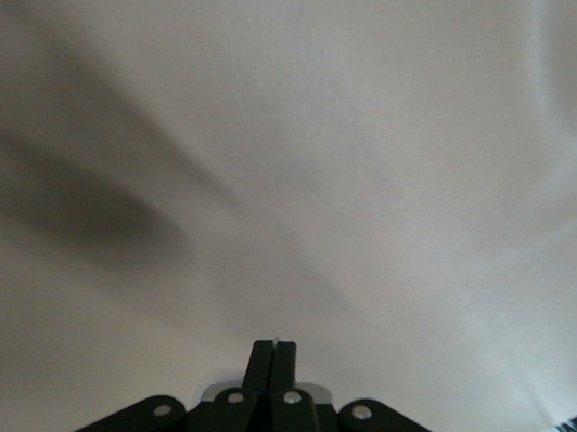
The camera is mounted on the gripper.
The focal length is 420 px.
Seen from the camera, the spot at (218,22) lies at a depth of 267 mm.
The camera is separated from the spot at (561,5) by 324 mm.
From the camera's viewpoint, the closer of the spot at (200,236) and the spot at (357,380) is the spot at (200,236).
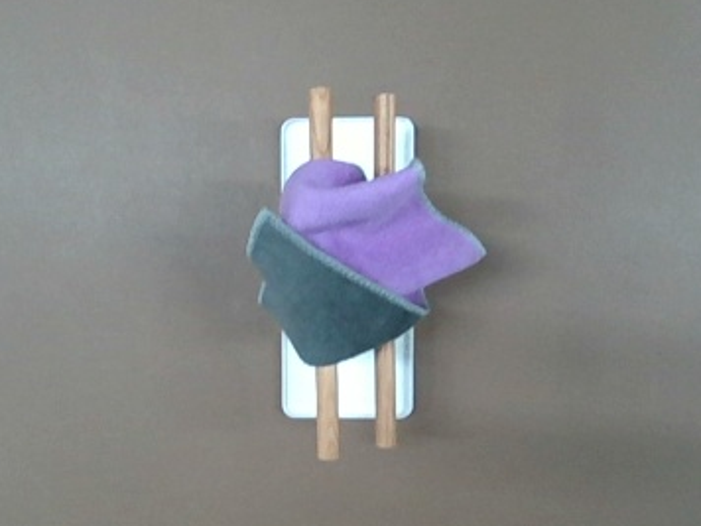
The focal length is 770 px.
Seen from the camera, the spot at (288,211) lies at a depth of 481 mm.
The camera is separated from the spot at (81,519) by 626 mm.
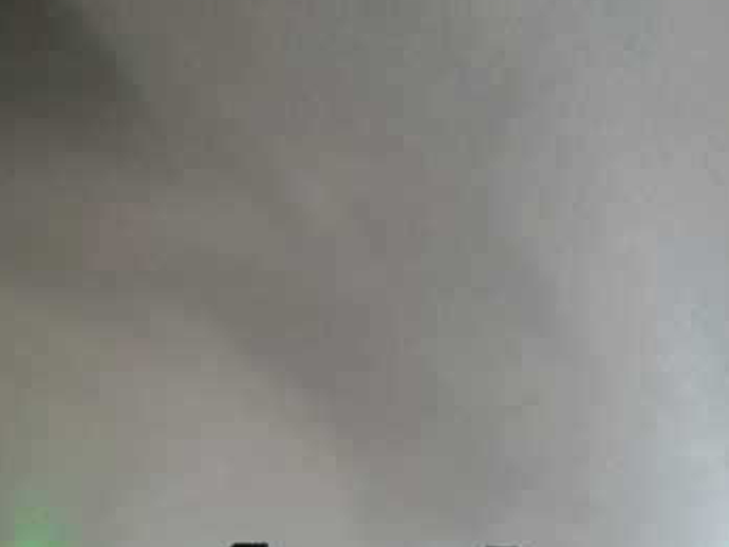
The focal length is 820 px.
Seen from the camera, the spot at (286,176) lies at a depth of 286 mm.
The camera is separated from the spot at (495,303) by 367 mm.
